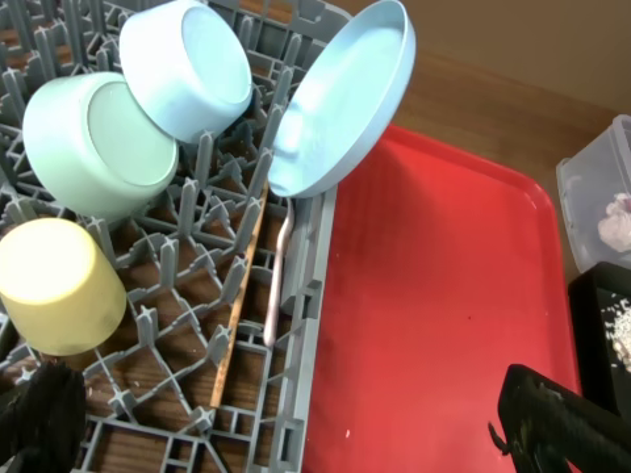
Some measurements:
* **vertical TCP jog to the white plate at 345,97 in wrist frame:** up 1.5 cm
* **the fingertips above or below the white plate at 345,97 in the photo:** below
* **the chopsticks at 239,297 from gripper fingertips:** 26.8 cm
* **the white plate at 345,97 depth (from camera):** 39.4 cm
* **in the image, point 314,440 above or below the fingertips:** below
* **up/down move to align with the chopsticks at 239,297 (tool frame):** down 13.1 cm
